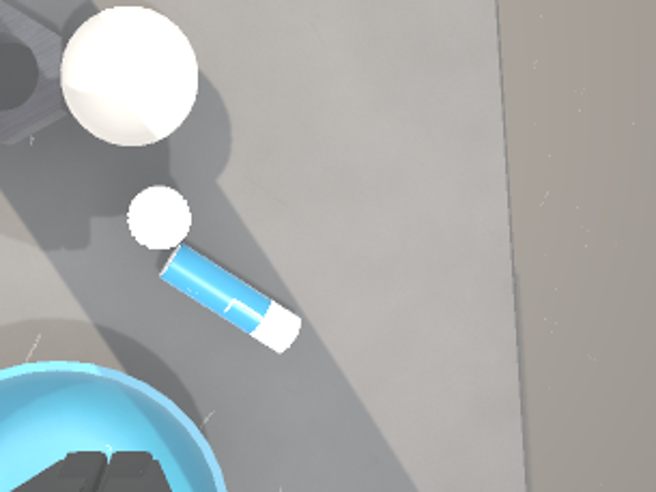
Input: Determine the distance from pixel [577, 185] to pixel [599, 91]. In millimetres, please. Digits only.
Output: 150
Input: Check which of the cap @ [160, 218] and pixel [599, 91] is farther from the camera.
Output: pixel [599, 91]
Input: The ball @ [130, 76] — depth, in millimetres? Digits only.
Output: 216
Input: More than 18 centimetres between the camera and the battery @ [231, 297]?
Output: yes
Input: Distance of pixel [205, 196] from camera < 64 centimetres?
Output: yes
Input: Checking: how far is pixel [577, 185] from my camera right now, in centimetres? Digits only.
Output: 129.9
